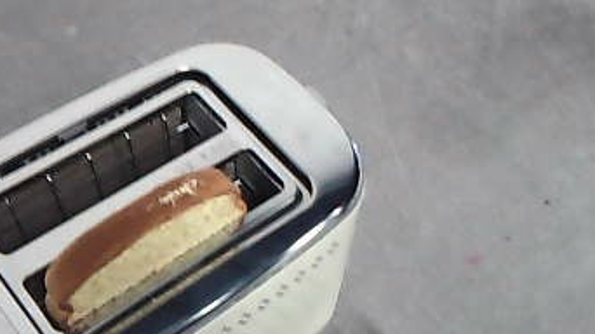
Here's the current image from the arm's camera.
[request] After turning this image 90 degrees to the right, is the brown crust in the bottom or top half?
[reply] top
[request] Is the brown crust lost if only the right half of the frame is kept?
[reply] yes
